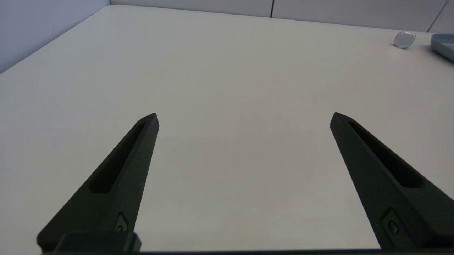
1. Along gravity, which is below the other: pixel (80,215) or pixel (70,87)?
pixel (70,87)
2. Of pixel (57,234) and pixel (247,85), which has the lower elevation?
pixel (247,85)
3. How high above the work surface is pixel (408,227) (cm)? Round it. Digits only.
11
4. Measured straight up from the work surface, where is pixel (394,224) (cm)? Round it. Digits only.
11
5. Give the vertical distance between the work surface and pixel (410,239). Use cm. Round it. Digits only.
11
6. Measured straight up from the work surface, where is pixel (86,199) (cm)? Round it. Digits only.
11
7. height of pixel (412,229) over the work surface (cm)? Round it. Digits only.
11
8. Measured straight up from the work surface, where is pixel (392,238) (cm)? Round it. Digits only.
10
